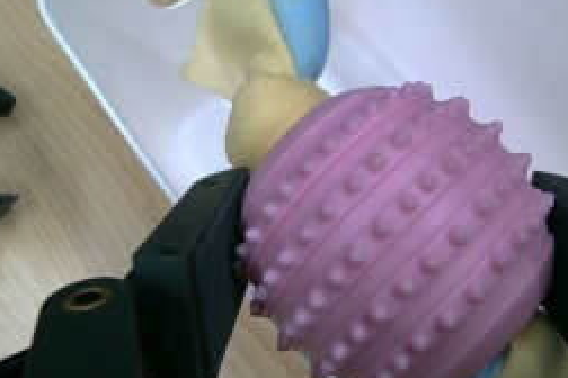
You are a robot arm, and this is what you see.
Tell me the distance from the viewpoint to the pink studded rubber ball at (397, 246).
Around 7.4 cm.
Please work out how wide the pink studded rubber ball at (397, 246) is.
I'd say 5.0 cm.
